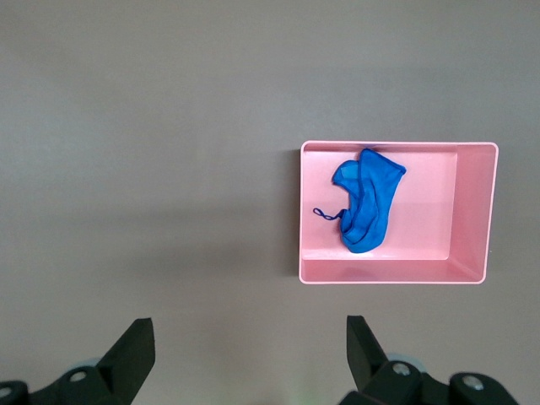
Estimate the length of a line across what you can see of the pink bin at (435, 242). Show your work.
Actual size: about 33.1 cm
Edge pixels: (300, 212), (490, 214)
Size in the image = sqrt((490 - 300)^2 + (214 - 212)^2) = 190 px
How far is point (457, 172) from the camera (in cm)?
62.8
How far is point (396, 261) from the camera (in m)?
0.648
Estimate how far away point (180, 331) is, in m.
0.681
